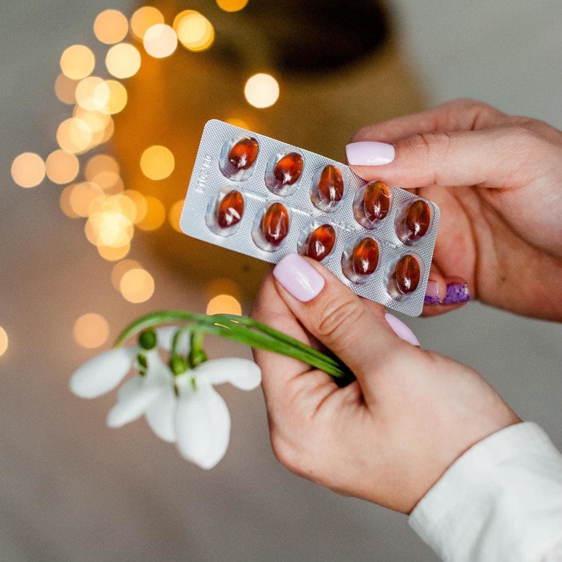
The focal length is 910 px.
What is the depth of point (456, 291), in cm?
39.4
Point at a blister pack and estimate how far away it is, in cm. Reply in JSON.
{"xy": [310, 214], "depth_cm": 33.9}
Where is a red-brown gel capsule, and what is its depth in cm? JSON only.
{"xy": [275, 224], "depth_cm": 32.7}
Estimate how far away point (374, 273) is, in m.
0.346
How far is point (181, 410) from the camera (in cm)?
24.0
